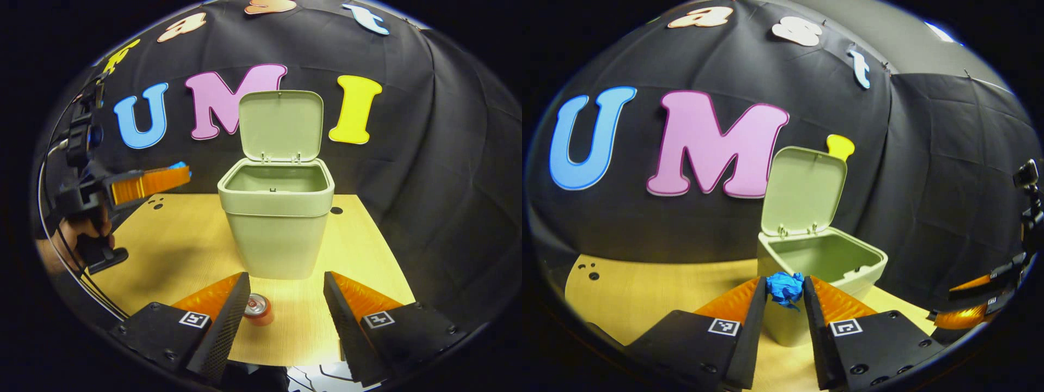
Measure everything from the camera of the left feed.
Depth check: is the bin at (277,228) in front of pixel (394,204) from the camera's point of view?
yes
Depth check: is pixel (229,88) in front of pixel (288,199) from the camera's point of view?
no
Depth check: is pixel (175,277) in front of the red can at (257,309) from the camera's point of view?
no
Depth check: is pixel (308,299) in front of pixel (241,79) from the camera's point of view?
yes
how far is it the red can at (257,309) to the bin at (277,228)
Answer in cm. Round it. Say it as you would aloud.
sixteen centimetres
